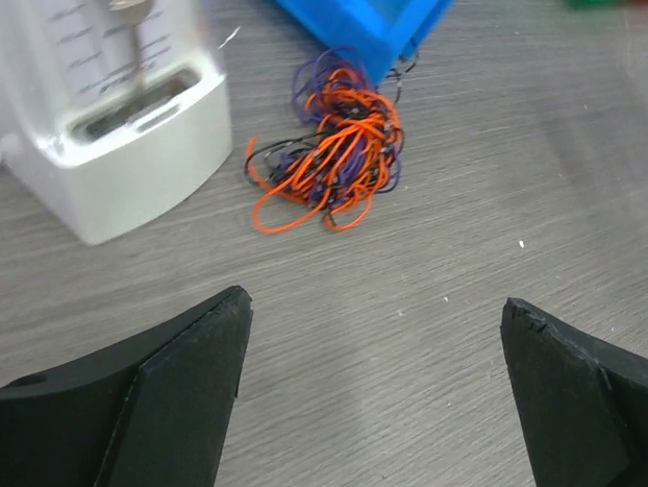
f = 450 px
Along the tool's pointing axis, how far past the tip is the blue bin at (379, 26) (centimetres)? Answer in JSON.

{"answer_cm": 18.4}

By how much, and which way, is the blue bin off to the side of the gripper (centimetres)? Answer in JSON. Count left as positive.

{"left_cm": -0.1}

